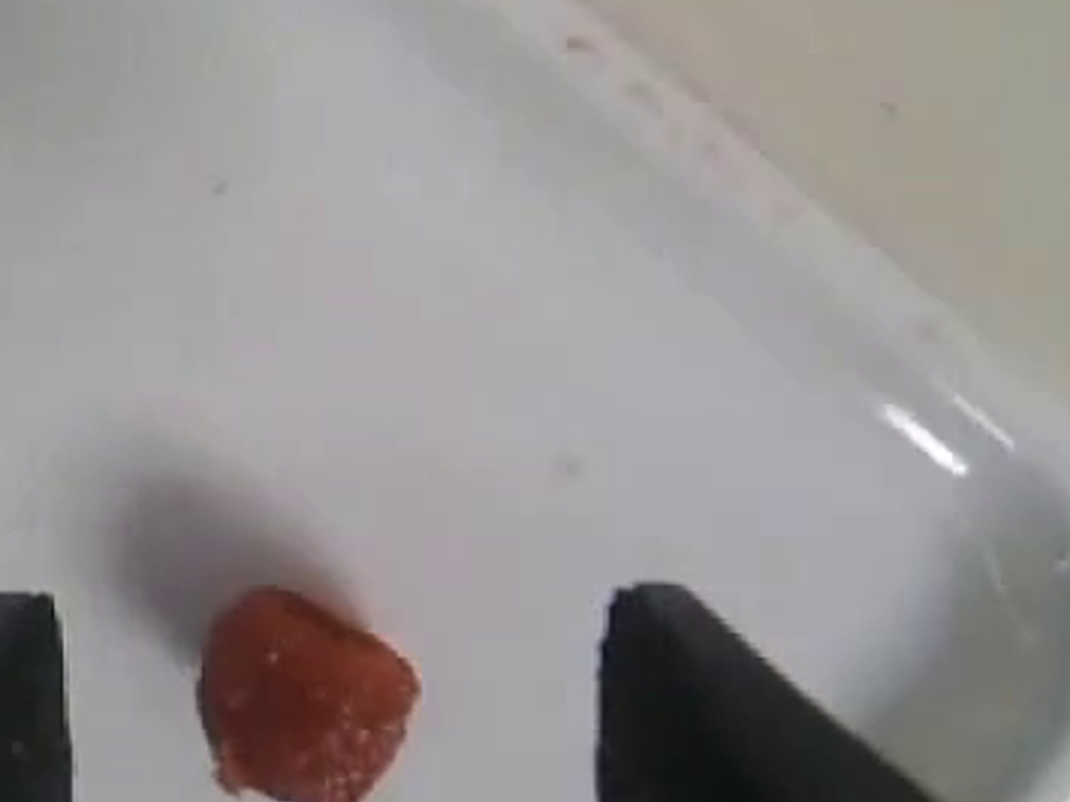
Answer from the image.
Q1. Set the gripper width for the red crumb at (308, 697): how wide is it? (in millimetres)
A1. about 23 mm

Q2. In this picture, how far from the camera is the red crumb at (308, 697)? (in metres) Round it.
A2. about 0.16 m

